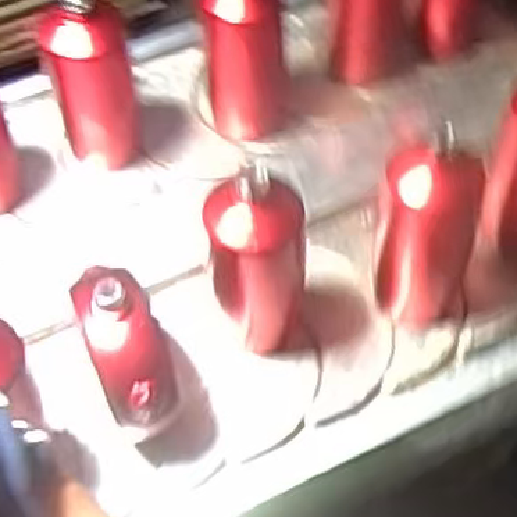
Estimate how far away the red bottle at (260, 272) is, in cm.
79.1
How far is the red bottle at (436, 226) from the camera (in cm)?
81.0
